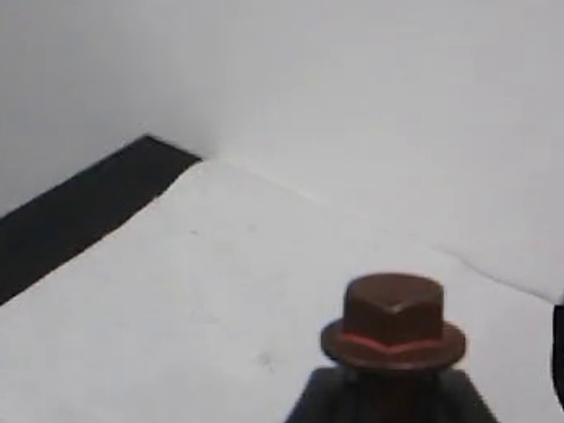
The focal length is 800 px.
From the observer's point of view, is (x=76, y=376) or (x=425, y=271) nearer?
(x=76, y=376)

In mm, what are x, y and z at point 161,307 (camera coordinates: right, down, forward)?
(-93, 74, 639)

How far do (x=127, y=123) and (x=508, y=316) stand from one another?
16.78 inches

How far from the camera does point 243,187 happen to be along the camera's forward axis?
2.547ft

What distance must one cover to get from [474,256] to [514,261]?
0.037 metres

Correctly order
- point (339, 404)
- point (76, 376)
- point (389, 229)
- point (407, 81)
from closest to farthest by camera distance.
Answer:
point (339, 404), point (76, 376), point (407, 81), point (389, 229)

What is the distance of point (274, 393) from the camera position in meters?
0.586

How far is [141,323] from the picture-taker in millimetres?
621

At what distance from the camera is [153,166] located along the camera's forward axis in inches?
31.42

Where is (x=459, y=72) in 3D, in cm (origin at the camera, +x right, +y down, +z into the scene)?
(14.0, -11.0, 62.1)

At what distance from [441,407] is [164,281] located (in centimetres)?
57.4

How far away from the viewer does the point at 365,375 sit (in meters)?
0.102

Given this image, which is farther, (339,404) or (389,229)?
(389,229)

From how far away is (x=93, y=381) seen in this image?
0.570m

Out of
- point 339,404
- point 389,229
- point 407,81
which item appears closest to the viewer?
point 339,404

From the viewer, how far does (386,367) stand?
0.100 meters

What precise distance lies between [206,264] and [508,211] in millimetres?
259

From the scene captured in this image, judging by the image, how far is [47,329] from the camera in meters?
0.601

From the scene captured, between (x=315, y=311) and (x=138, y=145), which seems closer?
(x=315, y=311)

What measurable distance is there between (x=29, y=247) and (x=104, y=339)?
120mm

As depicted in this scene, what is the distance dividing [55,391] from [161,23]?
13.79 inches

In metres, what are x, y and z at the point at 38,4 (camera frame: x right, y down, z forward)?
(-0.234, -0.202, 0.812)

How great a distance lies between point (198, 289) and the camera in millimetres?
659
